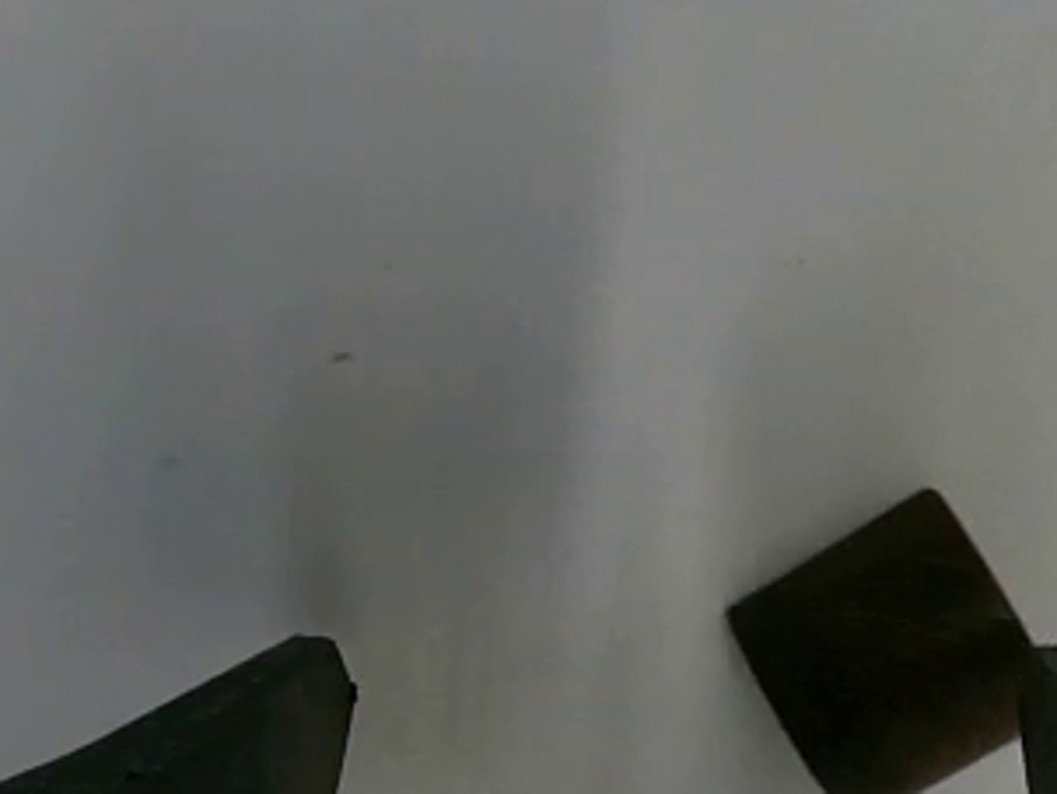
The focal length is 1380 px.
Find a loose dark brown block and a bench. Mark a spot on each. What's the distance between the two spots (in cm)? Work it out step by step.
Loose dark brown block: pixel (883, 655), depth ≈ 16.6 cm
Bench: pixel (631, 19), depth ≈ 13.1 cm
Offset across the image ≈ 7.1 cm
Depth offset = 16.6 − 13.1 = 3.5 cm
Total distance = √(offset across the image² + depth offset²) = √(7.1² + 3.5²) = 7.9 cm
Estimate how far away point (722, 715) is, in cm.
17.1
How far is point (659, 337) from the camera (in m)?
0.15
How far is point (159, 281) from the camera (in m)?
0.13
